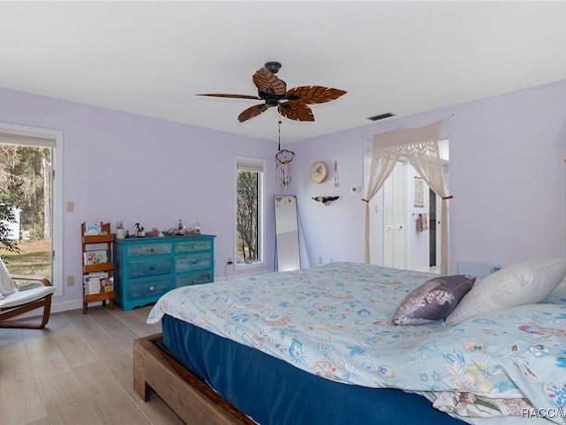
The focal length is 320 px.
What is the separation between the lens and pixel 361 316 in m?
1.64

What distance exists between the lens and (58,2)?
2.01 metres

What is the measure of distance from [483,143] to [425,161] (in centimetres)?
65

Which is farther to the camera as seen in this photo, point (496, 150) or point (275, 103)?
point (496, 150)

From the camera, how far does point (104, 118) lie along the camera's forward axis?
4.10 m

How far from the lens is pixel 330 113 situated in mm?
4331

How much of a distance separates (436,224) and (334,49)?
5.13 metres

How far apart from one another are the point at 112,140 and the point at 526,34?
4.39 meters

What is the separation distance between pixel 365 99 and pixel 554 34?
172 centimetres

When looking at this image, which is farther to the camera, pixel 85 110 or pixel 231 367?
pixel 85 110

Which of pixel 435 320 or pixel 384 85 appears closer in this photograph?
pixel 435 320

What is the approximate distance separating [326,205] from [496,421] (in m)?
4.74

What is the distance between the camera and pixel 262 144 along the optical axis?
5841mm

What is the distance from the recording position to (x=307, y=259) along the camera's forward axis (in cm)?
594

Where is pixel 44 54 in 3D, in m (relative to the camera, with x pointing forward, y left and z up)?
(2.68, 2.01, 1.33)

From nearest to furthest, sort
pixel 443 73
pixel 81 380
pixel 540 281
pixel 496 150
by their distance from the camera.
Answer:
pixel 540 281 < pixel 81 380 < pixel 443 73 < pixel 496 150

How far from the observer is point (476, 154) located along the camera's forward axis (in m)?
3.89

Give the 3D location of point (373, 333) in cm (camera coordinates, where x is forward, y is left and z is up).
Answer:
(141, -39, -52)

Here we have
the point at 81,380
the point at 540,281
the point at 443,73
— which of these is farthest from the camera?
the point at 443,73

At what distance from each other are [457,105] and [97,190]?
4.61m

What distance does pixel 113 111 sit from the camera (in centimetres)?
417

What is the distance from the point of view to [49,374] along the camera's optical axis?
7.69 ft

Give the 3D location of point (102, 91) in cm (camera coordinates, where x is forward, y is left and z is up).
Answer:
(353, 199, 133)
